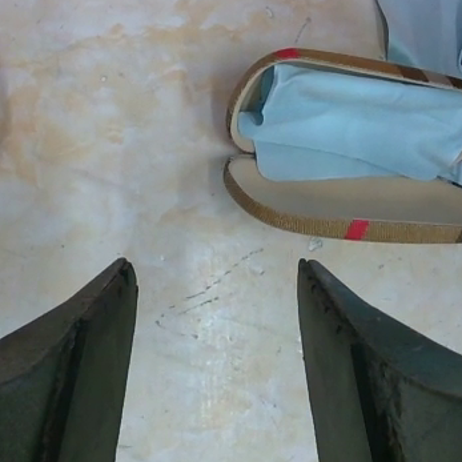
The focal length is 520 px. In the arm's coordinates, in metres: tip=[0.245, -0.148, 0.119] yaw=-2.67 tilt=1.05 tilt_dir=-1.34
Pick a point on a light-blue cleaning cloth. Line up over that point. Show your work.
Light-blue cleaning cloth: at (404, 129)
Where the gripper would land: (134, 275)
Error right in the picture ~ 0.138 m
Error up in the picture ~ 0.077 m
Picture right, in the arm's axes = (cos(yaw), sin(yaw)) = (cos(-2.67), sin(-2.67)) = (-0.891, -0.454)
Picture up, in the arm's axes = (-sin(yaw), cos(yaw)) = (0.454, -0.891)
Move = error right * picture right + error up * picture up = 0.138 * (-0.891, -0.454) + 0.077 * (0.454, -0.891) = (-0.088, -0.131) m
New position = tip + move = (0.245, -0.148) + (-0.088, -0.131) = (0.157, -0.279) m
Length of the move = sqrt((-0.088)**2 + (-0.131)**2) = 0.158 m
Lined up to begin with (within 0.02 m)? 0.158 >= 0.02, so no
